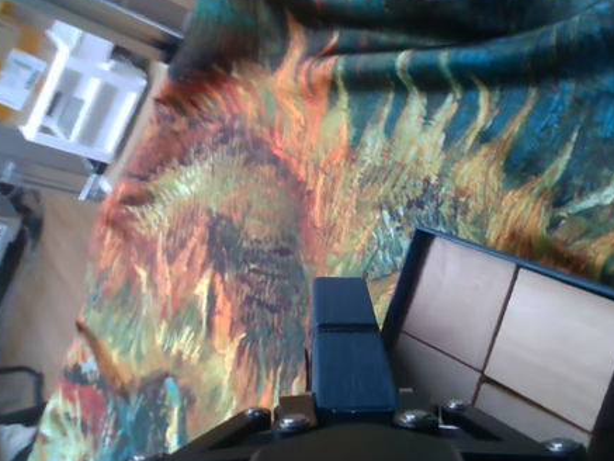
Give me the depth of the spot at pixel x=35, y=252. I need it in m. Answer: 3.083 m
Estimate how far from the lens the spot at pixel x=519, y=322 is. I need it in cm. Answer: 31.7 cm
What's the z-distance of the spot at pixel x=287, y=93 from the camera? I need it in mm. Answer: 563 mm
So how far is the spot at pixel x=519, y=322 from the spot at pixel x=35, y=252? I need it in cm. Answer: 308.2 cm
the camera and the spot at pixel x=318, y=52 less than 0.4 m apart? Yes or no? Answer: no
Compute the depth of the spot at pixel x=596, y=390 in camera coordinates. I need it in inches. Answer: 11.2 in
